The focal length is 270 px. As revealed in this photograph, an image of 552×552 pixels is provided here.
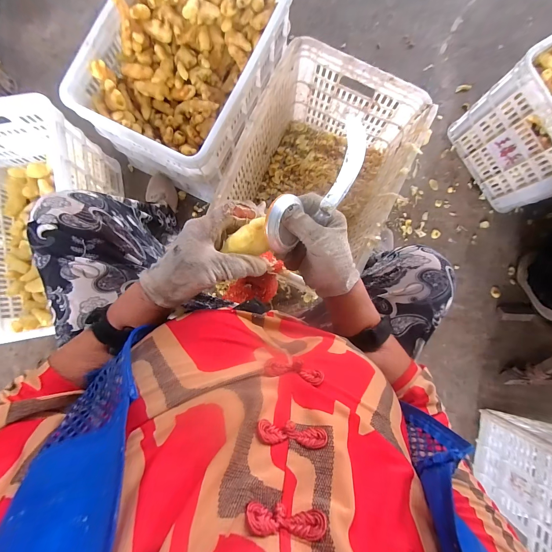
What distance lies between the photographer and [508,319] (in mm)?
819

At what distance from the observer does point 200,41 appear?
2.304 ft

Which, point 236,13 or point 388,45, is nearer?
point 236,13

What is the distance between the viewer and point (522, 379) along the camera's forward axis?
2.607 ft

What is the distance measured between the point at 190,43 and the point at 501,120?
0.858m

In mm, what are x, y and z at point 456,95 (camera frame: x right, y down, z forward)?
(604, -604, 901)

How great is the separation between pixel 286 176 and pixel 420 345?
2.232 ft

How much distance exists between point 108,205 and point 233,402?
0.424 meters

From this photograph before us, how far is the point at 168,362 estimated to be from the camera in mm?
223

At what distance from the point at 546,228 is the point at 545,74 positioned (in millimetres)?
457

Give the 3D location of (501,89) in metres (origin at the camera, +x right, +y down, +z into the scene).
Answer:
(0.574, -0.474, 0.686)

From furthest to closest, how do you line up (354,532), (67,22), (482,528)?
(67,22) → (482,528) → (354,532)

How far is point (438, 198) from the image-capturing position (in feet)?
2.920

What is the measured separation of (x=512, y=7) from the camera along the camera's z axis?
89.5 centimetres

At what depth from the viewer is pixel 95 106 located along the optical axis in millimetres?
716

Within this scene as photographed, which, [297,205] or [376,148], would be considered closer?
[297,205]

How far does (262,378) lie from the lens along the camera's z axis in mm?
222

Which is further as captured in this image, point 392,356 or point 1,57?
point 1,57

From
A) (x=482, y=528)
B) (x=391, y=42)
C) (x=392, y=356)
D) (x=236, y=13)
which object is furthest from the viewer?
(x=391, y=42)

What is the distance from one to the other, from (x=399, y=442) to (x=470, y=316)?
804mm

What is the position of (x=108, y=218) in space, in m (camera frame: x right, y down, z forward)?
(-0.270, -0.093, 0.434)

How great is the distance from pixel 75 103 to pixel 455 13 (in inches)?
47.64

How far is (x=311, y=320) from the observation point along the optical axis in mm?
449
